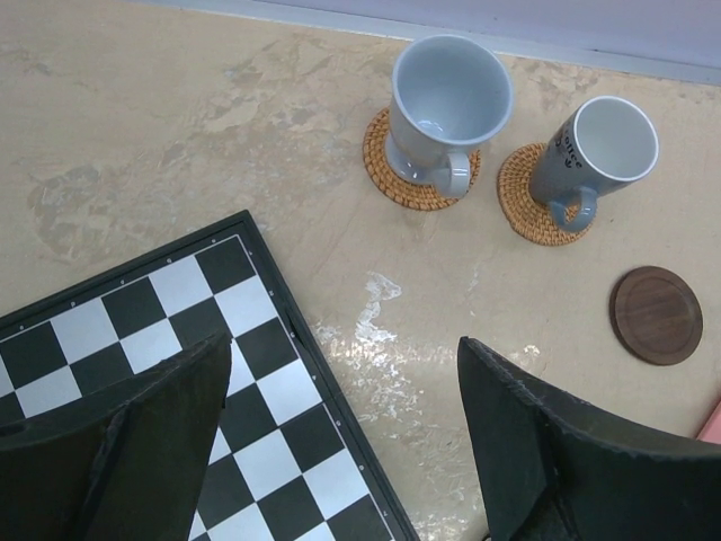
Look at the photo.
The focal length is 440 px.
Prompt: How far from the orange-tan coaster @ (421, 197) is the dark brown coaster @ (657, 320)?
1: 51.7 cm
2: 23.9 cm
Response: 2

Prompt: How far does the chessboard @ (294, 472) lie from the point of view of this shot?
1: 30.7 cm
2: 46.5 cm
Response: 1

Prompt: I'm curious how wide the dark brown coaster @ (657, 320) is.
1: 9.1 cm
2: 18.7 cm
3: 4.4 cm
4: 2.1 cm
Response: 1

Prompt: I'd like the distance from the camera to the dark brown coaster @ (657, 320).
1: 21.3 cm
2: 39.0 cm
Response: 2

